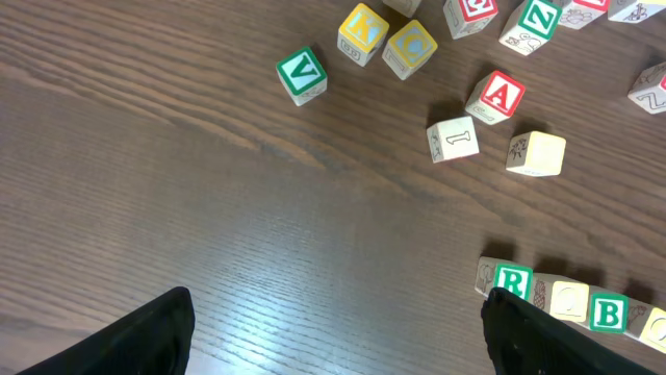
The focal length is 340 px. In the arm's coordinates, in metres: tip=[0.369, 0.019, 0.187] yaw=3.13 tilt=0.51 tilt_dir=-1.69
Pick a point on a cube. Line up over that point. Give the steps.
Cube: pixel (302, 73)
Where the gripper would land: (320, 239)
Gap right in the image ≈ -0.017 m
Gap up in the image ≈ 0.131 m
Image right, in the arm's axes = (cos(yaw), sin(yaw)) = (cos(3.13), sin(3.13)) = (-1.000, 0.012)
Image up, in the arm's axes = (-sin(yaw), cos(yaw)) = (-0.012, -1.000)
Move = gap right × image right + gap up × image up = -0.017 × (-1.000, 0.012) + 0.131 × (-0.012, -1.000) = (0.015, -0.131) m
New position = tip + move = (0.369, 0.019) + (0.015, -0.131) = (0.384, -0.112) m
Distance to move = √(0.015² + (-0.131)²) = 0.132 m
Lined up already (within 0.02 m)? 0.132 ≥ 0.02, so no
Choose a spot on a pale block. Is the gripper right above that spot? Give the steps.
Pale block: pixel (452, 134)
Where the gripper would land: (320, 239)
Gap right in the image ≈ 0.101 m
Gap up in the image ≈ 0.085 m
Image right, in the arm's axes = (cos(yaw), sin(yaw)) = (cos(3.13), sin(3.13)) = (-1.000, 0.012)
Image up, in the arm's axes = (-sin(yaw), cos(yaw)) = (-0.012, -1.000)
Move = gap right × image right + gap up × image up = 0.101 × (-1.000, 0.012) + 0.085 × (-0.012, -1.000) = (-0.102, -0.084) m
New position = tip + move = (0.369, 0.019) + (-0.102, -0.084) = (0.267, -0.065) m
Distance to move = √((-0.102)² + (-0.084)²) = 0.132 m
Lined up (within 0.02 m)? 0.132 ≥ 0.02, so no
